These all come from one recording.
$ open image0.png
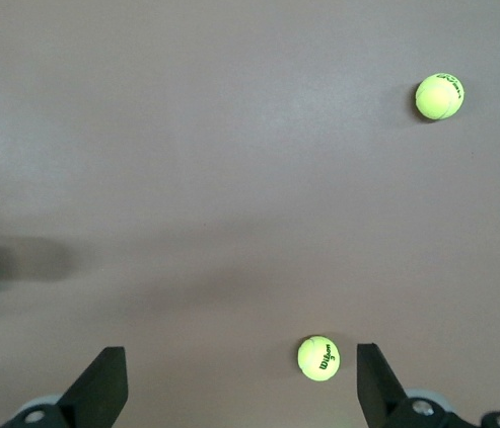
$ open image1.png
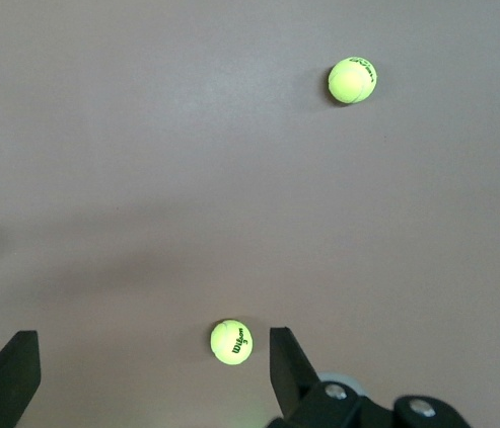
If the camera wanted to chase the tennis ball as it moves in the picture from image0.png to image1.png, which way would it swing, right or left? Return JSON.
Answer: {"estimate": "left"}
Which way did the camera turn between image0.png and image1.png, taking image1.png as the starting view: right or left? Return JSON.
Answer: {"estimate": "left"}
